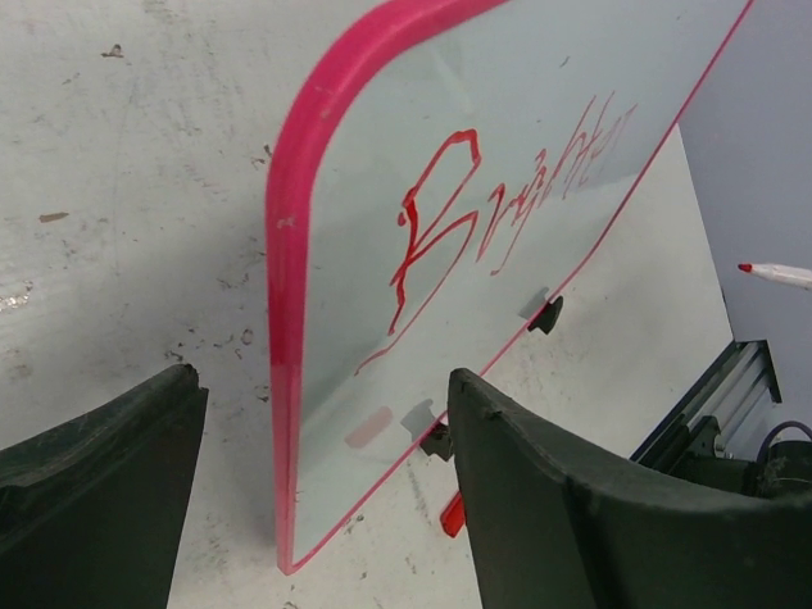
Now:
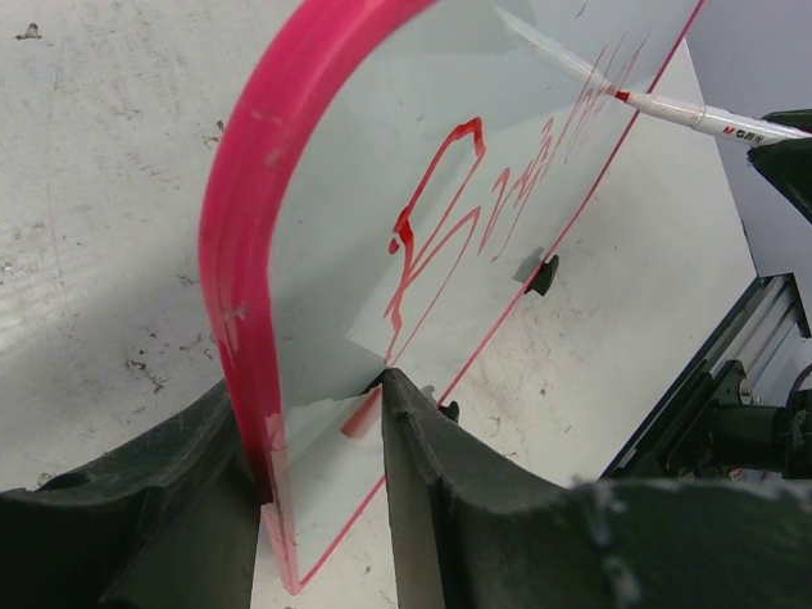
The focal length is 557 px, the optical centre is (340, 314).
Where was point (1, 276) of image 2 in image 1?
[66, 261]
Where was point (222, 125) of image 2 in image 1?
[268, 149]
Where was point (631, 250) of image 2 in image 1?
[620, 302]
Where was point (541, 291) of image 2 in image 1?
[545, 330]
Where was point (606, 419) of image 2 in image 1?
hidden
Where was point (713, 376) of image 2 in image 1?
[690, 429]
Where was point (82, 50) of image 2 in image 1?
[156, 71]
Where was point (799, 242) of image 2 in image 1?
[773, 312]
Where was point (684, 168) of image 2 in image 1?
[671, 233]
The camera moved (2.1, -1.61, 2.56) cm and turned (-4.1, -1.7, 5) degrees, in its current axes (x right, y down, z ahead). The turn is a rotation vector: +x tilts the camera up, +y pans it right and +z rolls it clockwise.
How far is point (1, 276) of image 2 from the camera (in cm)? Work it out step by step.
Match in image 1: (66, 261)
Lens distortion: small
Corrected for the turn = (66, 261) rotated by (4.1, 1.7, -5) degrees = (79, 245)
Parallax in x = 79 - 1 = 78 px
Pixels from centre = 79 - 340 = -261 px
Depth = (focal length * move right - pixels from centre * move ahead) / parallax = (557 * 2.1 - (-261) * 2.56) / 78 = (1169.7 - (-668.16)) / 78 = 1837.86 / 78 = 23.6 cm
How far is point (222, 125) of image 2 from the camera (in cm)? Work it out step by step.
Match in image 1: (268, 149)
Lens distortion: small
Corrected for the turn = (268, 149) rotated by (4.1, 1.7, -5) degrees = (267, 112)
Parallax in x = 267 - 222 = 45 px
Pixels from centre = 267 - 340 = -73 px
Depth = (focal length * move right - pixels from centre * move ahead) / parallax = (557 * 2.1 - (-73) * 2.56) / 45 = (1169.7 - (-186.88)) / 45 = 1356.58 / 45 = 30.1 cm
